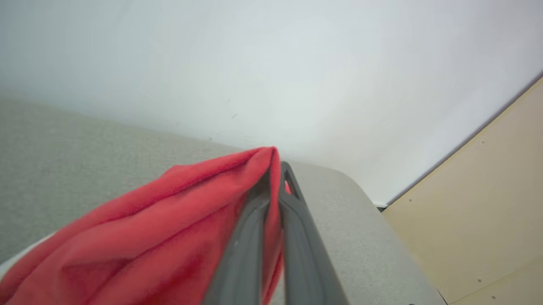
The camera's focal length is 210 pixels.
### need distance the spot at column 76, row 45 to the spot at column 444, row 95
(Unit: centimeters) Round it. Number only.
108

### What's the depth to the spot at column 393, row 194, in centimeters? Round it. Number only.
119

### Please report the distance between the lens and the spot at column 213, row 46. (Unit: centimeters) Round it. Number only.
41

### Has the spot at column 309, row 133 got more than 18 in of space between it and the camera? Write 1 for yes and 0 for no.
1

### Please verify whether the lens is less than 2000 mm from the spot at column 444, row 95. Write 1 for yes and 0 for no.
1

